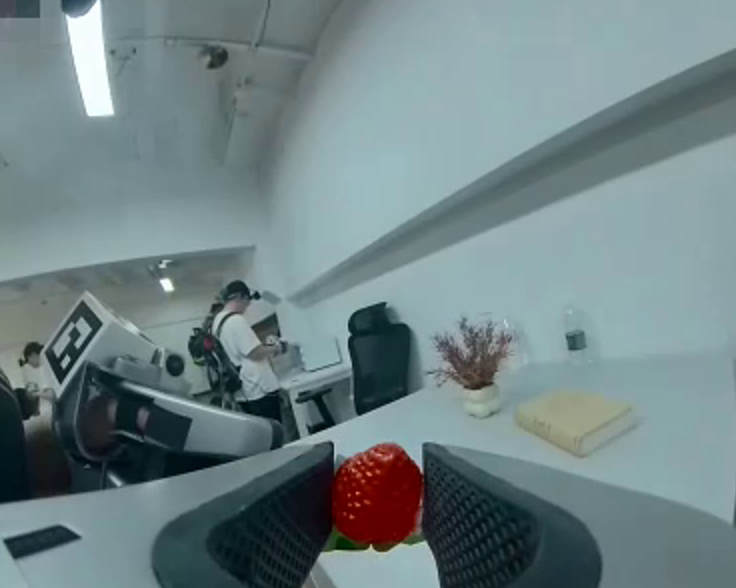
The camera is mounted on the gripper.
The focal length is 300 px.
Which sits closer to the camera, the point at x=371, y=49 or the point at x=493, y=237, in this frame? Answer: The point at x=493, y=237
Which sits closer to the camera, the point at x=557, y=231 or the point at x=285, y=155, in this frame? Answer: The point at x=557, y=231
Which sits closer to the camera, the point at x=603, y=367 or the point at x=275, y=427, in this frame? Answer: The point at x=275, y=427
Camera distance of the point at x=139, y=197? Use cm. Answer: 258.6 centimeters
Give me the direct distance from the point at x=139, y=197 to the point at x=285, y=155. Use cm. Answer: 158.5 centimeters
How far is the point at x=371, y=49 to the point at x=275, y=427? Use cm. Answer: 182.6 centimeters
